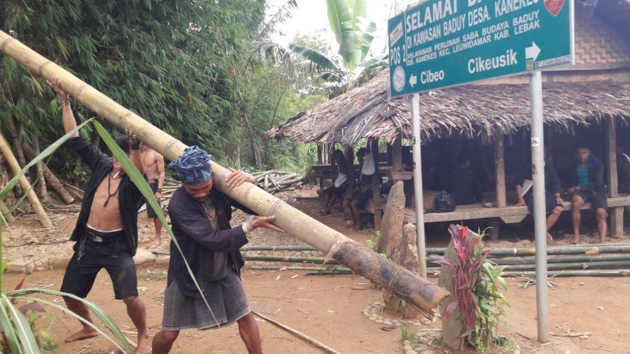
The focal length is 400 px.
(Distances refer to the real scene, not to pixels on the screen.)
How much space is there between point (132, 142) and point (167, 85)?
6.94 metres

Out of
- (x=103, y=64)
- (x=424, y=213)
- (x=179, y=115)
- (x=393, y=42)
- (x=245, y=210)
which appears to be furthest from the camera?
(x=179, y=115)

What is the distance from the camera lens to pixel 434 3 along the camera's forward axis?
142 inches

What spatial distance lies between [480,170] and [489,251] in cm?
593

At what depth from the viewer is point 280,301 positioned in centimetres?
446

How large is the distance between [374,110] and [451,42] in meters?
3.07

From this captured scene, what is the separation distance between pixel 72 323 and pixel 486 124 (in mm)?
5836

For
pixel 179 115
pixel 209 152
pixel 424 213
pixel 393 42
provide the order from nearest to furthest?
pixel 393 42 < pixel 424 213 < pixel 179 115 < pixel 209 152

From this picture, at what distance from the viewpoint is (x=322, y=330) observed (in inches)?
146

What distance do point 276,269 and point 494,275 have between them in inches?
129

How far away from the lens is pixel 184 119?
10.2 m

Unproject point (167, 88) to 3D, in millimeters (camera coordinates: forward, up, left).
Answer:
(8953, 1984, 3288)

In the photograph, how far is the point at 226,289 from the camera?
8.47ft

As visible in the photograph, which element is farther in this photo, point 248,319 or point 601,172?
point 601,172

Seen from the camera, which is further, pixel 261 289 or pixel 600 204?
pixel 600 204

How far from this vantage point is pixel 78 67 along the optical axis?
7.61m

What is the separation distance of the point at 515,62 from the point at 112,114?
9.28 feet

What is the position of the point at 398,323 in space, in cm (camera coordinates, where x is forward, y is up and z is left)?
(371, -136, -77)

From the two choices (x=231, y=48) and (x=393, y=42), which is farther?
(x=231, y=48)

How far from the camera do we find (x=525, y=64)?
2.90 m

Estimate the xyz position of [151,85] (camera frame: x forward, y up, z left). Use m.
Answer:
(8.48, 1.94, 3.46)

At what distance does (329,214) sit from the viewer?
29.4 feet

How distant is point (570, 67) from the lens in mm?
7188
